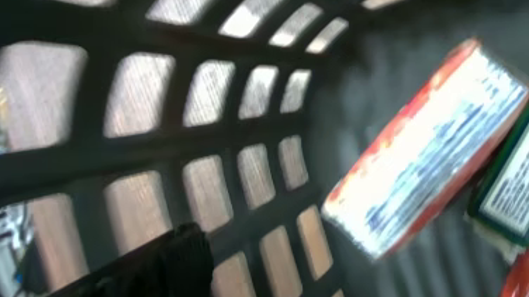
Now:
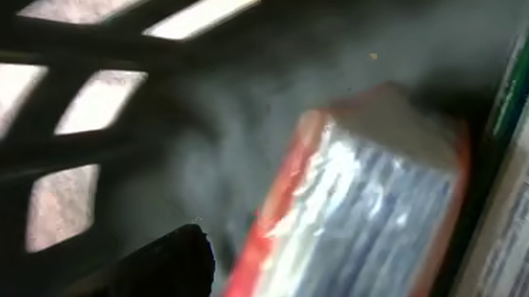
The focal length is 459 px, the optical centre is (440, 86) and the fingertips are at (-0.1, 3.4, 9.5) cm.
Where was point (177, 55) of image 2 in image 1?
[367, 18]
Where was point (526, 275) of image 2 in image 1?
out of view
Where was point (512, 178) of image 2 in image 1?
out of view
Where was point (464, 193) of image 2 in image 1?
[525, 103]
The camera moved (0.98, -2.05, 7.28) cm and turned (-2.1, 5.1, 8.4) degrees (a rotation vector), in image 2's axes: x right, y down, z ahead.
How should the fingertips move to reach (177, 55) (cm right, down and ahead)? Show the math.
Match in image 1: (367, 18)
Lens distortion: small
Corrected for the turn = (367, 18) rotated by (2.1, -5.1, -8.4) degrees = (313, 14)
Parallax in x = 313 - 177 = 136 px
Pixels from centre = 313 - 440 = -127 px
Depth = (focal length * move right - pixels from centre * move ahead) / parallax = (459 * 0.98 - (-127) * 7.28) / 136 = (449.82 - (-924.56)) / 136 = 1374.38 / 136 = 10.1 cm
Right of the camera = (x - centre x) * depth / focal length = (177 - 440) * 10.1 / 459 = -5.8 cm
Down from the camera = (y - centre y) * depth / focal length = (55 - 86) * 10.1 / 459 = -0.7 cm
From the fingertips = (right, down, depth) - fingertips = (-5.8, -0.7, 10.1) - (-0.1, 3.4, 9.5) = (-5.7, -4.1, 0.6) cm
Between the fingers? no
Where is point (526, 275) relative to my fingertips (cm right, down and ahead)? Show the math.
Match in image 1: out of view, so can't triangulate
Estimated depth ≈ 8.1 cm
Right of the camera = (x - centre x) * depth / focal length = (526 - 440) * 8.1 / 459 = 1.5 cm
Down from the camera = (y - centre y) * depth / focal length = (275 - 86) * 8.1 / 459 = 3.3 cm
From the fingertips = (right, down, depth) - fingertips = (1.5, 3.3, 8.1) - (-0.1, 3.4, 9.5) = (1.6, -0.1, -1.4) cm
Between the fingers? yes
